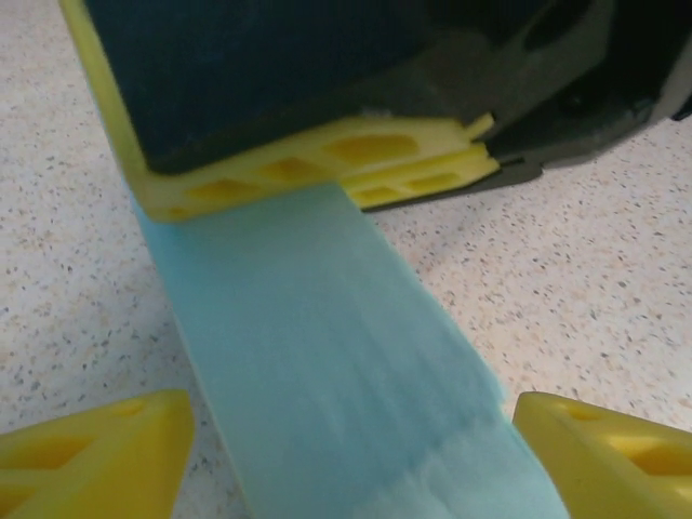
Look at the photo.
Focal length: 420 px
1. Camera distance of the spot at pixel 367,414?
approx. 6.2 cm
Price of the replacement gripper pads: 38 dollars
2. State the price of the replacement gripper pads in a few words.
38 dollars
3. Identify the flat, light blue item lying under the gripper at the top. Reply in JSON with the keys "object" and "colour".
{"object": "strip of cloth-like material", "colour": "light blue"}
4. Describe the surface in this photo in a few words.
Pale, speckled surface
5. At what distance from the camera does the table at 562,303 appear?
approx. 20.6 cm
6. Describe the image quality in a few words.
Slightly soft and grainy
